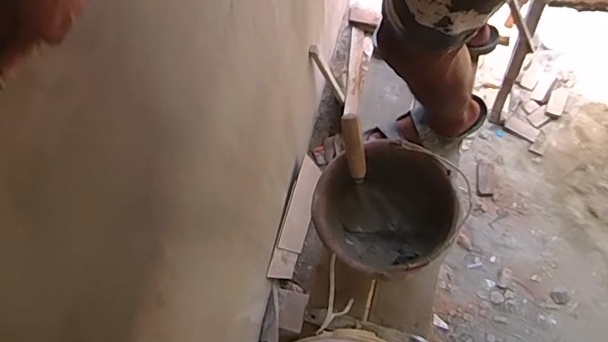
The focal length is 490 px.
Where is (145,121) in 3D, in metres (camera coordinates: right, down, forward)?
(-0.262, -0.082, 0.810)

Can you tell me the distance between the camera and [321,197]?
0.89 metres

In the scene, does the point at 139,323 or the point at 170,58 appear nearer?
the point at 170,58

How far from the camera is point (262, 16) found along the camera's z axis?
1.36 metres

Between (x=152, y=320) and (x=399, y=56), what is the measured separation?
789mm

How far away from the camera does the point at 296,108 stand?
7.592ft

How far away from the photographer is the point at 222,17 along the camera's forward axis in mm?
1042

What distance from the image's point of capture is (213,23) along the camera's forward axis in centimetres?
100.1

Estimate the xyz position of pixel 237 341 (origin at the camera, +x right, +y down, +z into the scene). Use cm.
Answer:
(-30.5, 78.0, 223.2)

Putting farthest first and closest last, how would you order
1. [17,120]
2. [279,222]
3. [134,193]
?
[279,222] → [134,193] → [17,120]

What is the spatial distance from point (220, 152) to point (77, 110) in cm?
64.4

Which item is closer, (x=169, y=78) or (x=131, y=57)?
(x=131, y=57)

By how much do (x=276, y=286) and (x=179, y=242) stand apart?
5.873ft

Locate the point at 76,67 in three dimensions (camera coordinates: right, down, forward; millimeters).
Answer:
(-275, -125, 589)

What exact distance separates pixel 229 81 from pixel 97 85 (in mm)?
566

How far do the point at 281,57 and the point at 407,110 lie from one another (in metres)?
0.85

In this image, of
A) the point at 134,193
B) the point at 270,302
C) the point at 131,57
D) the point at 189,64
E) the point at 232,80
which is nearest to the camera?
the point at 131,57

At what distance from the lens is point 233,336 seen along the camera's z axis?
7.161ft

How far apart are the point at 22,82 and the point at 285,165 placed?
6.415 ft

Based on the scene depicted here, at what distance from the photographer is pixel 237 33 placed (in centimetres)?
116.9

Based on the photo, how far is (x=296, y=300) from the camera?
9.103 feet

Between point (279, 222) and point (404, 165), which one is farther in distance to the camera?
point (279, 222)

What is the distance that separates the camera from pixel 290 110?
2.19m
